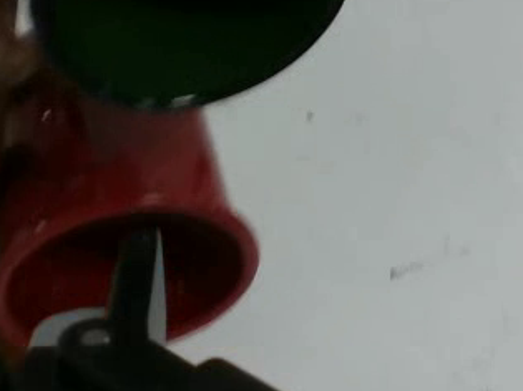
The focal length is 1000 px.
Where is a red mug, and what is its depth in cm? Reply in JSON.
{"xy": [98, 171], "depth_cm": 35.5}
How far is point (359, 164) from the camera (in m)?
0.56
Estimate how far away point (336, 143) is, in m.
0.56
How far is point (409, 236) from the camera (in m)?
0.53
